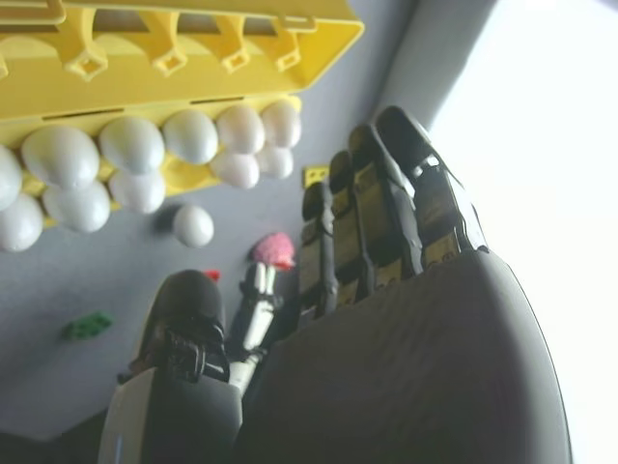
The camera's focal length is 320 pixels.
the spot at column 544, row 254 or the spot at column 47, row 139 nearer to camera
spot at column 47, row 139
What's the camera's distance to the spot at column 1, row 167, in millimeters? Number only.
189
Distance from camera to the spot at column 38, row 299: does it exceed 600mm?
no
